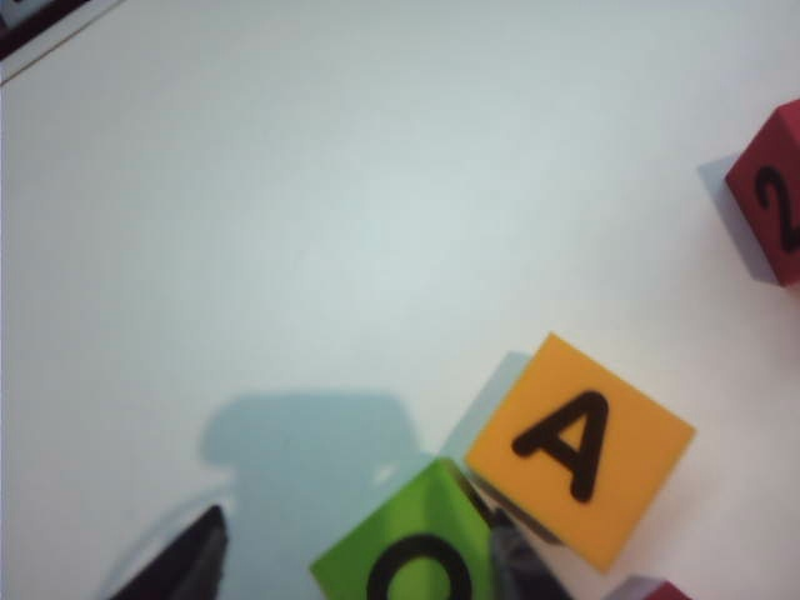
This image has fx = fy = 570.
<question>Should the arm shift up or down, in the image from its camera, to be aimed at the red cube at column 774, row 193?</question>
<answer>up</answer>
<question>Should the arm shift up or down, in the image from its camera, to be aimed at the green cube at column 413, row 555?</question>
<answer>down</answer>
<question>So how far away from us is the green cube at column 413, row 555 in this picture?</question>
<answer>about 6.7 inches</answer>
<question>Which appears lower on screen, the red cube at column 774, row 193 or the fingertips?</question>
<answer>the fingertips</answer>
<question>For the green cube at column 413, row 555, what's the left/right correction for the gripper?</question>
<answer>right: 0.4 inches</answer>
